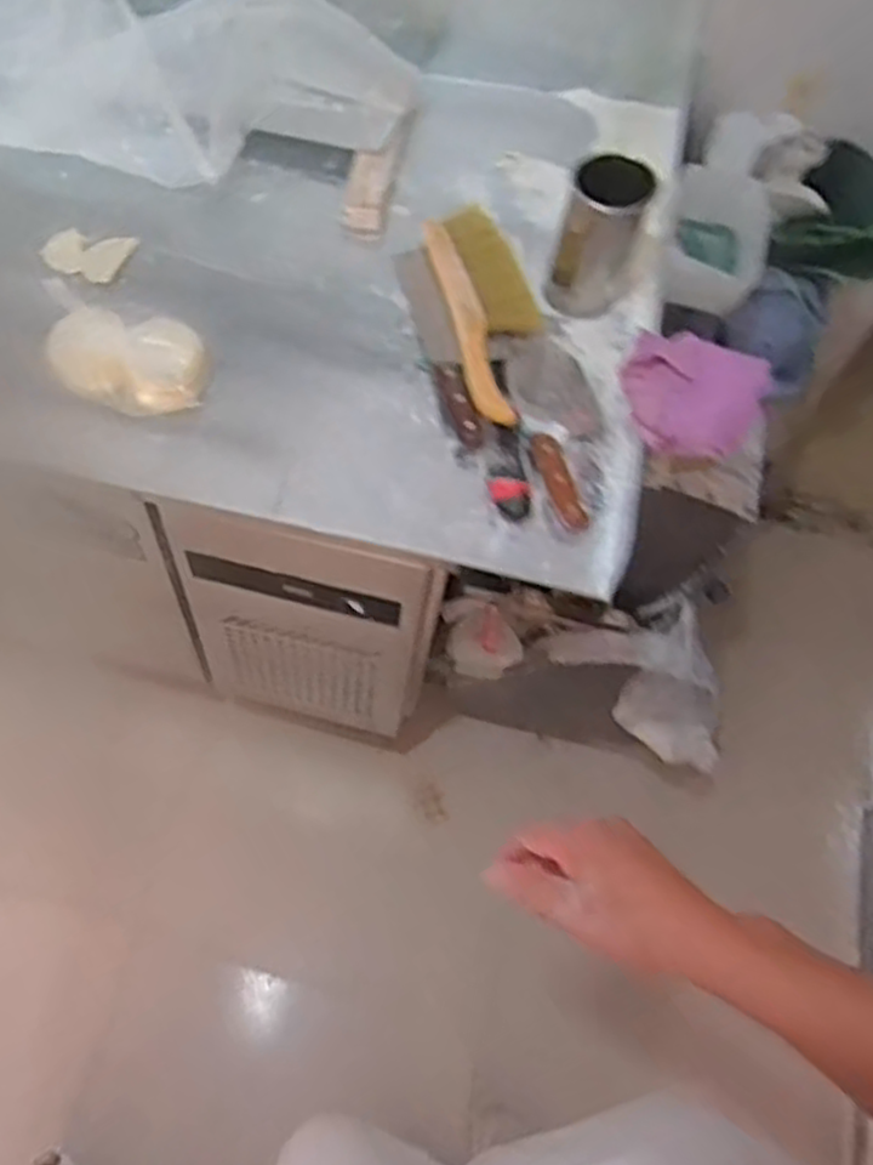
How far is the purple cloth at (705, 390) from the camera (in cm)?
85.5
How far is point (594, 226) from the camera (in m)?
0.944
